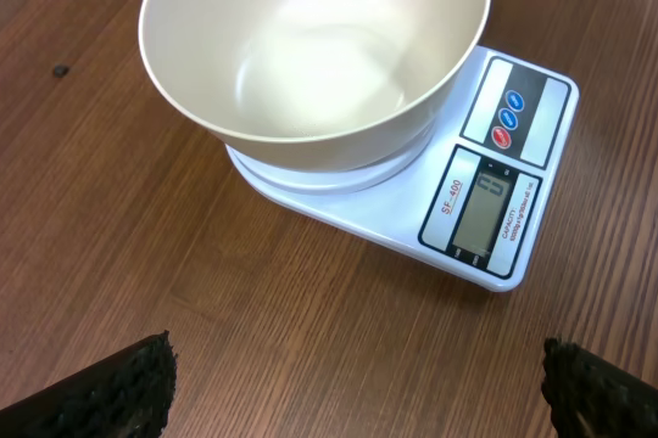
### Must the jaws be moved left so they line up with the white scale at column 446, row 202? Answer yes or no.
No

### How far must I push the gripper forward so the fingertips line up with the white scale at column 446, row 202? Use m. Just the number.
0.141

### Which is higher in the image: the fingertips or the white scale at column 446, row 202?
The white scale at column 446, row 202

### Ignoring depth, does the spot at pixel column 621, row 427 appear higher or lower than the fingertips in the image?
Lower

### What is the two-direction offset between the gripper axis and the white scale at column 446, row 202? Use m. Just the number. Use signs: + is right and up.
[0.046, -0.020]

